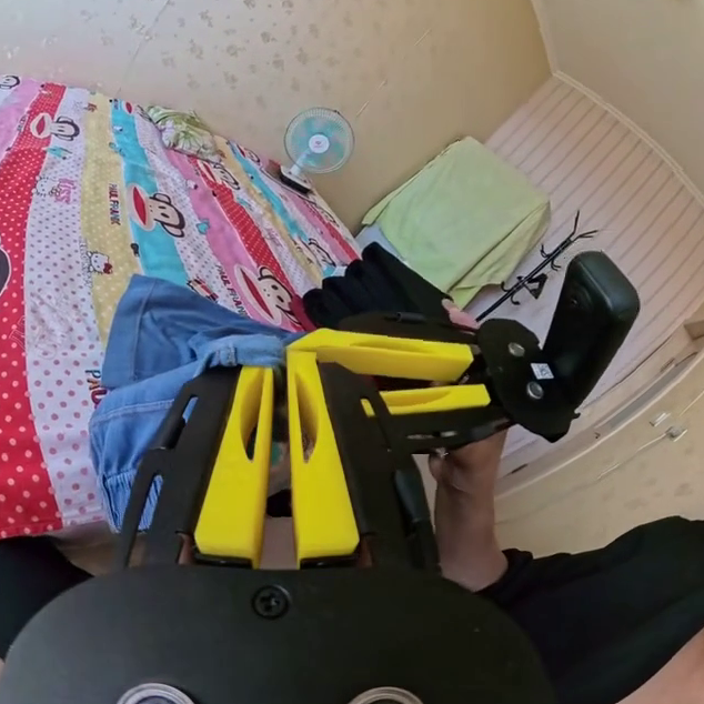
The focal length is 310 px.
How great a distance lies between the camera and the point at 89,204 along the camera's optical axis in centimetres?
47.9

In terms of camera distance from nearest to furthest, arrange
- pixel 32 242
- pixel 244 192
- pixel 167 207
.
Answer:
pixel 32 242 → pixel 167 207 → pixel 244 192

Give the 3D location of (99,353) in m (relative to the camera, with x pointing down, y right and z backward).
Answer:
(0.000, -0.350, -0.344)

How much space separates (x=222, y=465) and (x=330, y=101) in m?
2.069

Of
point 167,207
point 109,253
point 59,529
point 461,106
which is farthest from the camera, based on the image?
point 461,106

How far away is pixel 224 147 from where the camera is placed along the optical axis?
1.308m

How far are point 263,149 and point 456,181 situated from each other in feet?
4.668

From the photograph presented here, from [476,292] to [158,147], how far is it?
2.124 m

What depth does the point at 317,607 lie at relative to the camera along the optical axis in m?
0.044

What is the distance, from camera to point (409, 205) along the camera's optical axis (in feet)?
7.479

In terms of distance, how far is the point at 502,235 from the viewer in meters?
2.006

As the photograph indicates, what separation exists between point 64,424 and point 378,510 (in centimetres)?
38.6

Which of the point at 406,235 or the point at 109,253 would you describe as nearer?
the point at 109,253

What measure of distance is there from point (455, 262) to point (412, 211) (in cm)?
52.8

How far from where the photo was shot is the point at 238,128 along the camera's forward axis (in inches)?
53.89

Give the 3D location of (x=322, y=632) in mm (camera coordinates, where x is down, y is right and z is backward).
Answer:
(48, -2, -41)

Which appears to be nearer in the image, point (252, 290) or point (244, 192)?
point (252, 290)

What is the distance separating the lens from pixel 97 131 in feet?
2.139

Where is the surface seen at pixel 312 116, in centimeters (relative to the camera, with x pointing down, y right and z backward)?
(-120.9, -14.4, -134.4)

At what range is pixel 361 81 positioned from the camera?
1473 millimetres

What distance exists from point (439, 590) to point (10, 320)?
20.56 inches

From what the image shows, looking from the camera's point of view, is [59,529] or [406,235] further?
[406,235]

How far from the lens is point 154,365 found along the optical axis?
1.313ft
